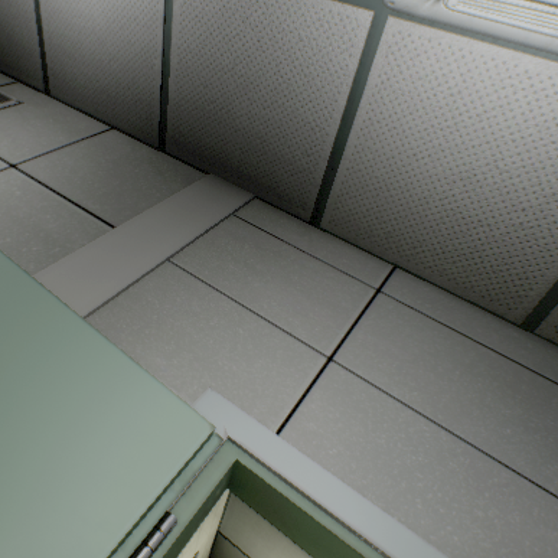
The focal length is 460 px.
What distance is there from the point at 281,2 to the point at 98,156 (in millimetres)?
1256

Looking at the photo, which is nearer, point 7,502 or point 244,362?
point 7,502

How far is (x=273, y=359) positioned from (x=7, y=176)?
63.8 inches

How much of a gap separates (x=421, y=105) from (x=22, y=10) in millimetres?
2426

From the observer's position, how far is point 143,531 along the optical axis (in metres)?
1.13

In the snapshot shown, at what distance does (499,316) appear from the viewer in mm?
2113

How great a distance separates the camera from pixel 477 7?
5.01 feet

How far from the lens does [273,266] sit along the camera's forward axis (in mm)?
2053

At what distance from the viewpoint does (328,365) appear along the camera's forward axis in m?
1.71

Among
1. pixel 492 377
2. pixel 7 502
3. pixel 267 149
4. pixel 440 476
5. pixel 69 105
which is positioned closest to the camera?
pixel 7 502

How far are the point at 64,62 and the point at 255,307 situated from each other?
2.02 m

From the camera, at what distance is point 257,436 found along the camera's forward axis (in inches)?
55.3

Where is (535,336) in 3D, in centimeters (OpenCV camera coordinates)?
(104, 23, 208)

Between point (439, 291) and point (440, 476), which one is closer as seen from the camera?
point (440, 476)

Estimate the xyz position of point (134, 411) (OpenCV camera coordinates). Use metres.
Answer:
(-0.41, 0.37, 1.26)

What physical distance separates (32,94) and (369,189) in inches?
91.4

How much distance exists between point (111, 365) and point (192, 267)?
68 cm

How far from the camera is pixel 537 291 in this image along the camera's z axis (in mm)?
1967

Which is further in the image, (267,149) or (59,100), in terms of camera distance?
(59,100)

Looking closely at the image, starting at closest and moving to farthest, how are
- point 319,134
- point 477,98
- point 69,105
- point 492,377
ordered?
point 477,98 → point 492,377 → point 319,134 → point 69,105

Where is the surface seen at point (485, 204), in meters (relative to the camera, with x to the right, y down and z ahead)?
(0.78, -0.29, 1.88)

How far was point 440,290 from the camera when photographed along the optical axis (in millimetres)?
2174

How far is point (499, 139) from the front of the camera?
5.72 ft
